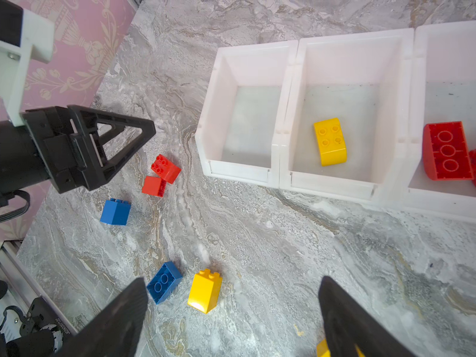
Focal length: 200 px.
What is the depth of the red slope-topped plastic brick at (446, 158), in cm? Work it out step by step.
True span ≈ 6.3 cm
Edge pixels: (443, 122), (449, 180)
Span in pixels = sqrt((449 - 443)^2 + (180 - 122)^2) = 58 px
Distance = focal length * true span / span in pixels = 200 * 6.3 / 58 = 21.7 cm
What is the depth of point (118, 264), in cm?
37.4
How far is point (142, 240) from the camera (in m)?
0.369
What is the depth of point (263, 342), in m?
0.264
